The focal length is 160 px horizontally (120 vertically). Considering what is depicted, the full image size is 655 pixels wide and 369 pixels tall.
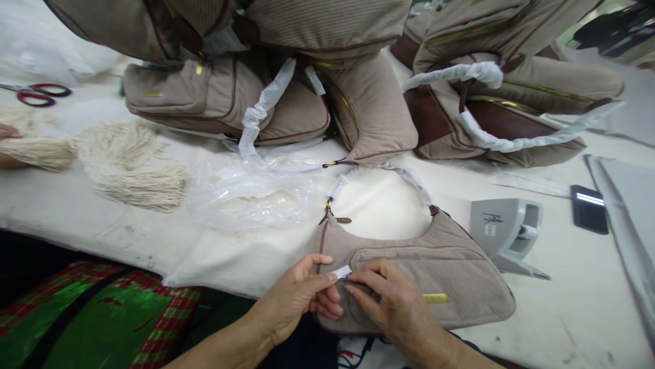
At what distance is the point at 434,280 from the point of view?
0.241m

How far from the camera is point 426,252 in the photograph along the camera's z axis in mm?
264

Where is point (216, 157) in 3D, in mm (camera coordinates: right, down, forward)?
(-254, -78, 362)

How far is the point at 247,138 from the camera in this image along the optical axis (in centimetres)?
31.5

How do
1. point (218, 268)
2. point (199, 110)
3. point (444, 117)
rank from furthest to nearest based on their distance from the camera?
point (444, 117) → point (218, 268) → point (199, 110)

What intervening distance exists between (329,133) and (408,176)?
275 millimetres

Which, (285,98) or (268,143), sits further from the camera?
(268,143)

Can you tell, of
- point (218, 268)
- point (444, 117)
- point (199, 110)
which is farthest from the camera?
point (444, 117)

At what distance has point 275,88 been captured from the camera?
0.904ft

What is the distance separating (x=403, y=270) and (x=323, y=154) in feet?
1.309

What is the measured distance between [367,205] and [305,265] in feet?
0.752

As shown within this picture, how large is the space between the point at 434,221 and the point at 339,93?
1.420 feet

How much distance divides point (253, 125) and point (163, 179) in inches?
10.09

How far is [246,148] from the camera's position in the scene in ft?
1.085

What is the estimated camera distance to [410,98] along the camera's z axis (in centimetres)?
47.0

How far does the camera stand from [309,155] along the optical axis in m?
0.478

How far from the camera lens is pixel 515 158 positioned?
0.398 m

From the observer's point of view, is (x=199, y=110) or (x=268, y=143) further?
(x=268, y=143)

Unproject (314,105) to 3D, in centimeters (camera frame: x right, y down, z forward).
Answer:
(-3.1, -22.2, 34.6)

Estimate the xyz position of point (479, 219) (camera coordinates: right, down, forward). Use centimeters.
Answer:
(38.4, 12.3, 40.7)

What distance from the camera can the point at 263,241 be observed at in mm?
336

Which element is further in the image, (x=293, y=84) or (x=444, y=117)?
(x=444, y=117)

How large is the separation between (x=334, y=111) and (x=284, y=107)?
0.119 m
